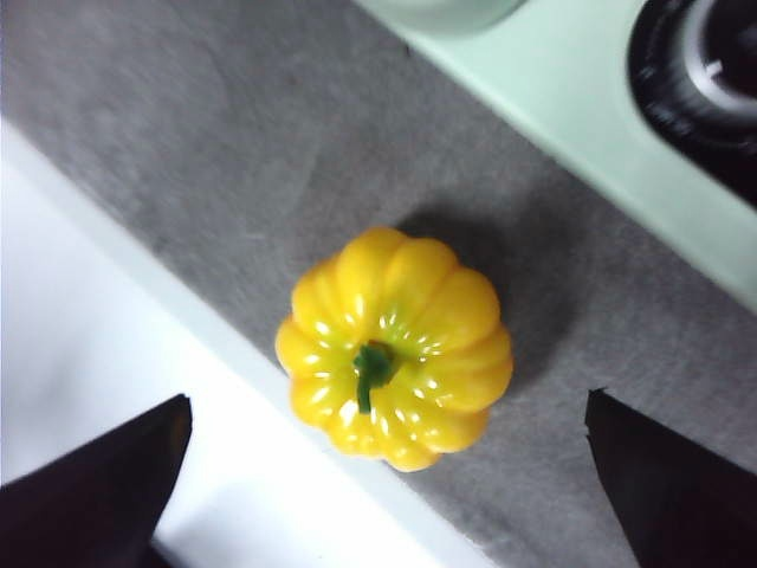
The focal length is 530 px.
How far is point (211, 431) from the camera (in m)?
0.262
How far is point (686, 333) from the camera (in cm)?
19.0
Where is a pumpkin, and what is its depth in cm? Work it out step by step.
Pixel: (393, 348)
Endpoints: (343, 451), (446, 245)
Span in the image = √((446 - 343)² + (451 - 245)²) = 230 px
Physical span ≈ 7.9 cm
Depth = focal length · physical span / span in the image = 530 · 7.9 / 230 = 18.2 cm
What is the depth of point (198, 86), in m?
0.233
